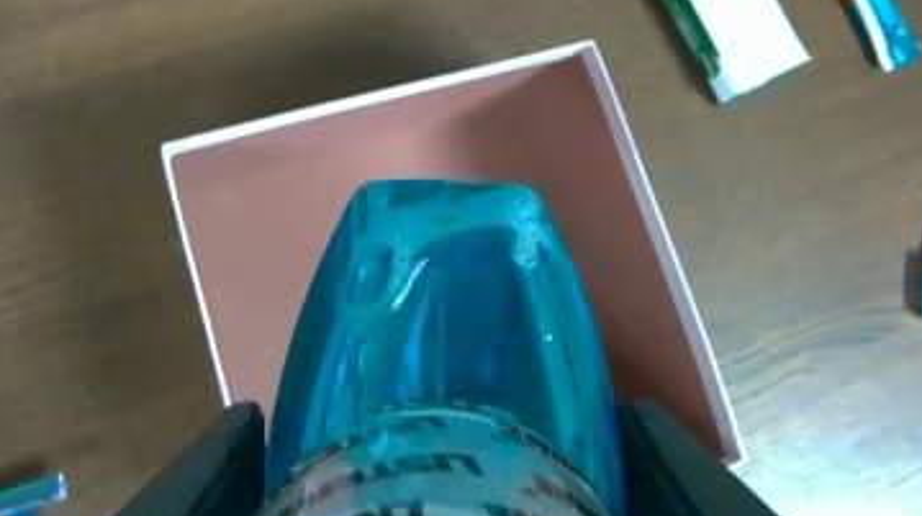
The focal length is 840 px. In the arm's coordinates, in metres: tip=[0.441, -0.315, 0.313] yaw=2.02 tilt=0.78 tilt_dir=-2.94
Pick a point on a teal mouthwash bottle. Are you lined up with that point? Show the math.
Teal mouthwash bottle: pixel (445, 360)
Going straight down, the gripper lands at: (443, 445)
Gap right in the image ≈ -0.003 m
Gap up in the image ≈ 0.009 m
Image right, in the arm's axes = (cos(yaw), sin(yaw)) = (cos(2.02), sin(2.02)) = (-0.434, 0.901)
Image up, in the arm's axes = (-sin(yaw), cos(yaw)) = (-0.901, -0.434)
Move = gap right × image right + gap up × image up = -0.003 × (-0.434, 0.901) + 0.009 × (-0.901, -0.434) = (-0.007, -0.007) m
Goal = tip + move = (0.441, -0.315) + (-0.007, -0.007) = (0.434, -0.322) m
Length of the move = √((-0.007)² + (-0.007)²) = 0.010 m
Lined up (within 0.02 m)? 0.010 < 0.02, so yes
